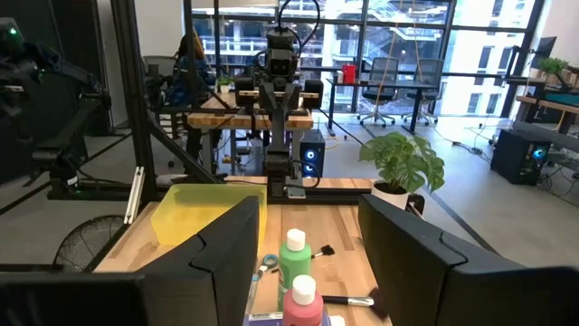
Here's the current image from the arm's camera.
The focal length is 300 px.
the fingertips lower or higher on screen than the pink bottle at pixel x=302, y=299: higher
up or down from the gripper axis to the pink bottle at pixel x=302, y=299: down
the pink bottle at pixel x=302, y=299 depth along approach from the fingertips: 170 millimeters
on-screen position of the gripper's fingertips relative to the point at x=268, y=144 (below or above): below
